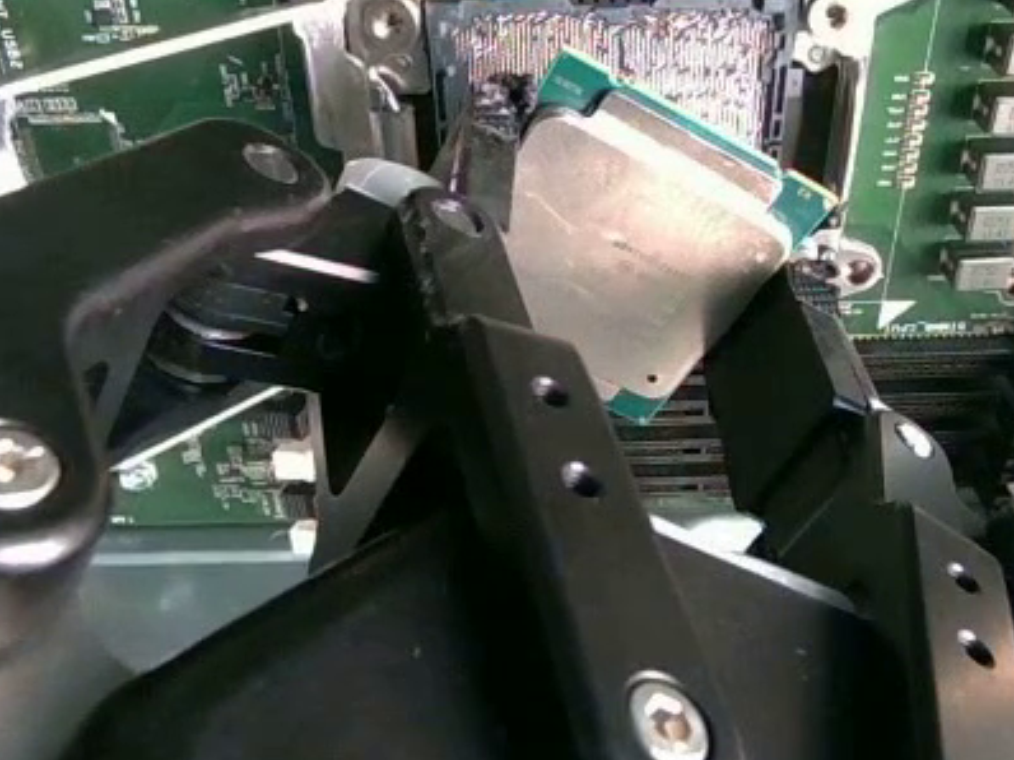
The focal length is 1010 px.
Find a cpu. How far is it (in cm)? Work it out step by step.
Pixel: (645, 246)
Edges: (510, 184), (737, 310)
Size in the image = √((737 − 510)² + (310 − 184)²) = 260 px
Actual size ≈ 3.9 cm
Depth = focal length × actual size / size in the image = 1010 × 3.9 / 260 = 15.2 cm
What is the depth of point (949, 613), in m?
0.087
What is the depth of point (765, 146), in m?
0.172
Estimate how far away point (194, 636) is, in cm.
20.1
